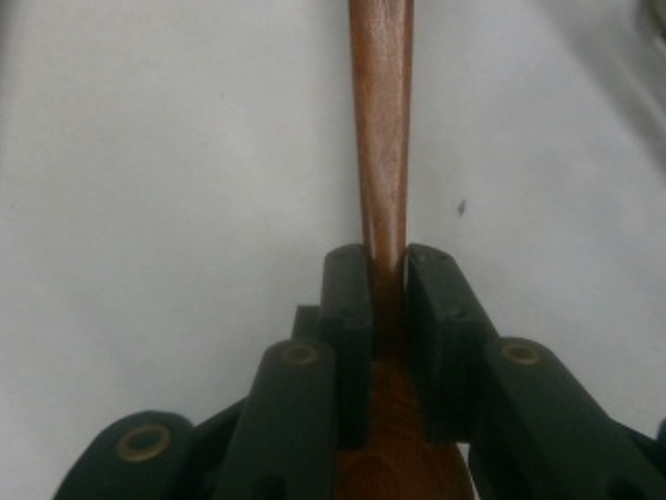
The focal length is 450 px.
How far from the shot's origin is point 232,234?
0.414ft

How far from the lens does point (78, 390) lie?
126mm

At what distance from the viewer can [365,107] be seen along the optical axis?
0.091 metres

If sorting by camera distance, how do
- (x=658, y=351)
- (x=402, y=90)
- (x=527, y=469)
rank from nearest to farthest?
(x=527, y=469) → (x=402, y=90) → (x=658, y=351)

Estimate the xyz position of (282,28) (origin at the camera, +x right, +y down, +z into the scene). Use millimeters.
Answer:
(-14, -63, 128)

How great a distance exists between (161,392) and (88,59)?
96 millimetres

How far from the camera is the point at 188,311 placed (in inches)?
4.96

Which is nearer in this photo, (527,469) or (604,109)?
(527,469)

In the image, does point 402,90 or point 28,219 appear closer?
point 402,90

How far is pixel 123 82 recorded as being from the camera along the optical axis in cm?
12.9

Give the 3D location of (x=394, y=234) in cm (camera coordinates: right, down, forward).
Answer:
(1.3, -0.3, 9.2)

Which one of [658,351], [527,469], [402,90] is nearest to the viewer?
[527,469]

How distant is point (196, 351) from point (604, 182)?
122 millimetres

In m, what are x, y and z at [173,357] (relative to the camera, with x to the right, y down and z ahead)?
(-0.044, 0.030, 0.126)

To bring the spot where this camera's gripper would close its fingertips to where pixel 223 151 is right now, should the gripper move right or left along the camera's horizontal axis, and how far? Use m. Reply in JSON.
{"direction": "left", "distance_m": 0.042}

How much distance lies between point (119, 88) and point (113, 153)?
0.018 meters

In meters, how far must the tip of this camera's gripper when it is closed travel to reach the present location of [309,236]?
0.025

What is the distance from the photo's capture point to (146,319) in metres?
0.126

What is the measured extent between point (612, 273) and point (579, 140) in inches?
1.50

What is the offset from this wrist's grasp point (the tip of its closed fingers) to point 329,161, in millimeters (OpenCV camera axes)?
(-13, -31, 14)

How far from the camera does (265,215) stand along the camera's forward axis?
0.126m

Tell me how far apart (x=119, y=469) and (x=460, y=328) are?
0.163ft

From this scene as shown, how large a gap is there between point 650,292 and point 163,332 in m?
0.135

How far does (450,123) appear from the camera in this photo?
0.125 metres

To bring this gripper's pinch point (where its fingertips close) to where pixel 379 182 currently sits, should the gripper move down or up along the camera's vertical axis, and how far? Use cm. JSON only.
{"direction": "up", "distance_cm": 2.0}

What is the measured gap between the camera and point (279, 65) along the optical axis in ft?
0.419

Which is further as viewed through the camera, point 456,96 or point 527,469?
point 456,96
